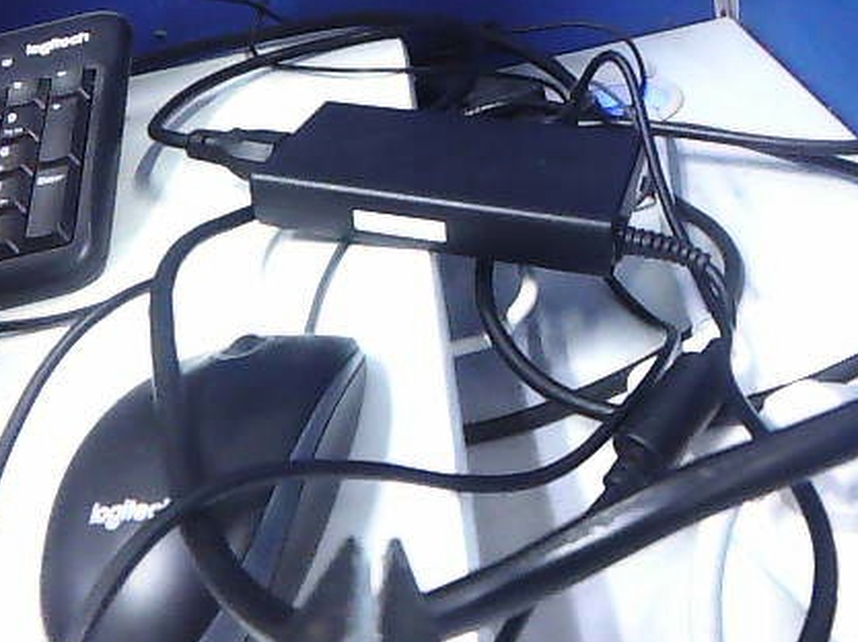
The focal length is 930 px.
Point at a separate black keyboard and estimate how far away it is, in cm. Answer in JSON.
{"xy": [1, 126], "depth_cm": 38.9}
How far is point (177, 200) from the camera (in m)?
0.388
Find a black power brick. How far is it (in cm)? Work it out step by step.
Location: (503, 190)
Opposite edges: (268, 159), (631, 204)
Span in pixels = sqrt((631 - 268)^2 + (204 - 159)^2) = 366 px
Physical span ≈ 13.0 cm
Distance = focal length * physical span / span in pixels = 930 * 13.0 / 366 = 33.0 cm
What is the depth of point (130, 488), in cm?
20.3
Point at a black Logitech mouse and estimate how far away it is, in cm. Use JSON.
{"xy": [274, 396], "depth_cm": 22.4}
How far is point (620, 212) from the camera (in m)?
0.301
